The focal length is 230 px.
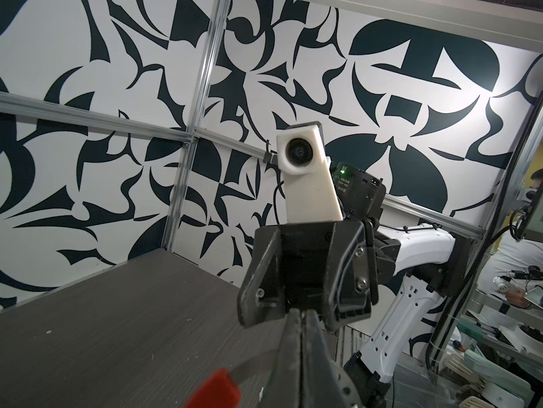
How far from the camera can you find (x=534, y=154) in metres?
0.52

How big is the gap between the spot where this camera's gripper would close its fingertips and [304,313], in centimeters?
0.5

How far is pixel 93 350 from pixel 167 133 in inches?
21.98

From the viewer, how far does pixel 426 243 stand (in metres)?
0.35

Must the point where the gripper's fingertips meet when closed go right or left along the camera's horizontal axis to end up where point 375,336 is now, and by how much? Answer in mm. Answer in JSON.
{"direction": "right", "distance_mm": 203}

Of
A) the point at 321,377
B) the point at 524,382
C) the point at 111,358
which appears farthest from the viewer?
the point at 524,382

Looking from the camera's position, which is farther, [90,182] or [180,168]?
[180,168]

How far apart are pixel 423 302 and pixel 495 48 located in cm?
68.6

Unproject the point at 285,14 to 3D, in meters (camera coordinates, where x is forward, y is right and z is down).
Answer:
(0.741, 0.049, -0.595)

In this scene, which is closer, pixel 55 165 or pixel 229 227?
pixel 55 165

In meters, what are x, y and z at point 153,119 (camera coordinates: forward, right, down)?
(0.756, -0.361, -0.250)

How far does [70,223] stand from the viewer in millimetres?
658

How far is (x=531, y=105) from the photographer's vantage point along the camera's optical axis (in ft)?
1.73

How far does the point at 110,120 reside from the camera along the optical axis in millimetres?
620

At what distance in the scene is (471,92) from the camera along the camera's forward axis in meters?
0.58

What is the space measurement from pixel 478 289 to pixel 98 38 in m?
1.16

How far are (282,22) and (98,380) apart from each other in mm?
983

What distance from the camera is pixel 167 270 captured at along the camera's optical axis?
2.714 ft

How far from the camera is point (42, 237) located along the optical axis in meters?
0.62

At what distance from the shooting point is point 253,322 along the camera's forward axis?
0.13 m

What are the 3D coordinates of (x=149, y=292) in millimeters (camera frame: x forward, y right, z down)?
(715, -343, 235)

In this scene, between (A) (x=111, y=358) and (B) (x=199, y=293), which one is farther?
(B) (x=199, y=293)

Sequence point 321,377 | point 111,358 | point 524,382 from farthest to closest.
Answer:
point 524,382 > point 111,358 > point 321,377

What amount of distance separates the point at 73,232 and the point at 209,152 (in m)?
0.44

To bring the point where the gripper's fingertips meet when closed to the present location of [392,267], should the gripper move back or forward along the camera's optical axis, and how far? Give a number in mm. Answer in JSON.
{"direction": "forward", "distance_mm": 182}

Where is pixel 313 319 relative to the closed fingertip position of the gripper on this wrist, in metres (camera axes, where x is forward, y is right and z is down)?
(-0.005, 0.005, -0.005)

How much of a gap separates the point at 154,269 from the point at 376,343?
2.320 feet
